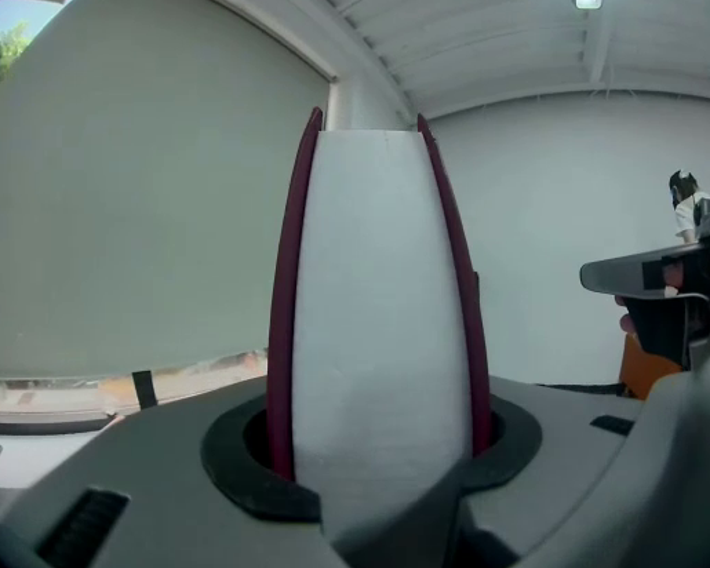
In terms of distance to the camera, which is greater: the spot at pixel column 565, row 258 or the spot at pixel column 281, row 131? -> spot at pixel column 565, row 258
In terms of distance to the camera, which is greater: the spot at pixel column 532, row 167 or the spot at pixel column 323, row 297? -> spot at pixel column 532, row 167
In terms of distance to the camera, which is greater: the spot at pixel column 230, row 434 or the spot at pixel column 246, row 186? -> spot at pixel column 246, row 186
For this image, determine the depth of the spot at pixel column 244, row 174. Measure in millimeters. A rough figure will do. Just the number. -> 870
